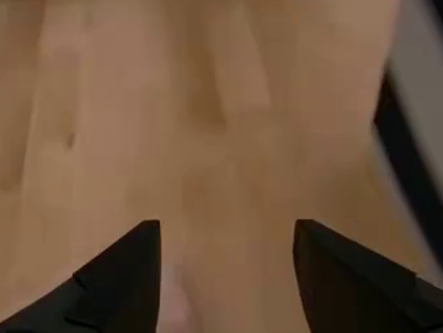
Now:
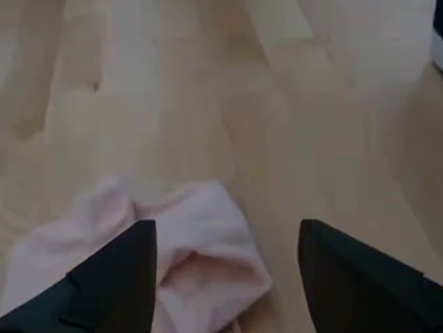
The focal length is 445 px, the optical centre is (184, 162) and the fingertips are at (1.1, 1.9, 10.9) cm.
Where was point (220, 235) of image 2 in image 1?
[168, 327]
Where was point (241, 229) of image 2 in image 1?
[185, 321]
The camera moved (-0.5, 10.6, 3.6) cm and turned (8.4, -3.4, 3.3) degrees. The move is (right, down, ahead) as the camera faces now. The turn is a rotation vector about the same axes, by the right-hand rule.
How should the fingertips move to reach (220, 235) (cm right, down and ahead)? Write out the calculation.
Match in image 1: (168, 327)
Lens distortion: small
Without the rotation = (168, 327) rotated by (-8.4, 3.4, -3.3) degrees = (206, 406)
Disparity in y = 406 − 235 = 171 px
Pixels from centre = 406 − 162 = 244 px
Depth = (focal length × move down − pixels from centre × move ahead) / disparity = (445 × 10.6 − 244 × 3.6) / 171 = (4717 − 878.4) / 171 = 3838.6 / 171 = 22.4 cm
Right of the camera = (x − centre x) × depth / focal length = (220 − 184) × 22.4 / 445 = 1.8 cm
Down from the camera = (y − centre y) × depth / focal length = (235 − 162) × 22.4 / 445 = 3.7 cm
From the fingertips = (right, down, depth) − fingertips = (1.8, 3.7, 22.4) − (1.1, 1.9, 10.9) = (0.7, 1.8, 11.5) cm
Would closing now pinch that exact spot? no
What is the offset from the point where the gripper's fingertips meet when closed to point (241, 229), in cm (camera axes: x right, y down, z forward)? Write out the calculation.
Match in image 1: (185, 321)
Lens distortion: small
Without the rotation = (185, 321) rotated by (-8.4, 3.4, -3.3) degrees = (224, 399)
Disparity in y = 399 − 229 = 170 px
Pixels from centre = 399 − 162 = 237 px
Depth = (focal length × move down − pixels from centre × move ahead) / disparity = (445 × 10.6 − 237 × 3.6) / 170 = (4717 − 853.2) / 170 = 3863.8 / 170 = 22.7 cm
Right of the camera = (x − centre x) × depth / focal length = (241 − 184) × 22.7 / 445 = 2.9 cm
Down from the camera = (y − centre y) × depth / focal length = (229 − 162) × 22.7 / 445 = 3.4 cm
From the fingertips = (right, down, depth) − fingertips = (2.9, 3.4, 22.7) − (1.1, 1.9, 10.9) = (1.8, 1.5, 11.8) cm
Would closing now pinch that exact spot? no
